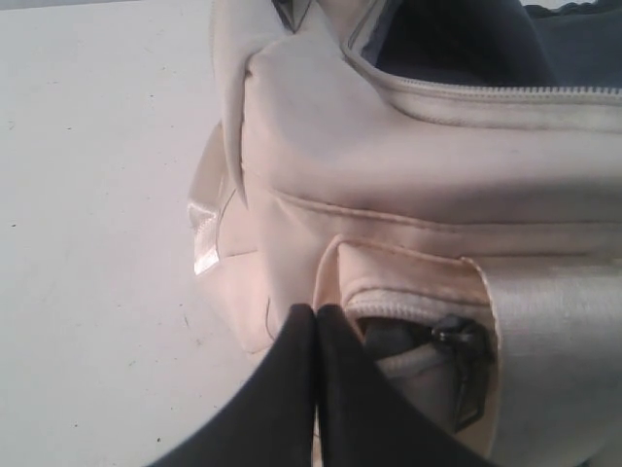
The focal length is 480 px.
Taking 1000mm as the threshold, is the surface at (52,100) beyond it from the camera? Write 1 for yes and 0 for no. 0
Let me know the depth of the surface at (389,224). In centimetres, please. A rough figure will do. 11cm
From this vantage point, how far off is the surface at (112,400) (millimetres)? 219mm
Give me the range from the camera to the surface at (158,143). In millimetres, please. 381mm
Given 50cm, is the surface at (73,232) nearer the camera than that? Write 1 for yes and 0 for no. 1
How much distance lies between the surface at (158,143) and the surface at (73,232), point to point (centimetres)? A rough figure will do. 11cm
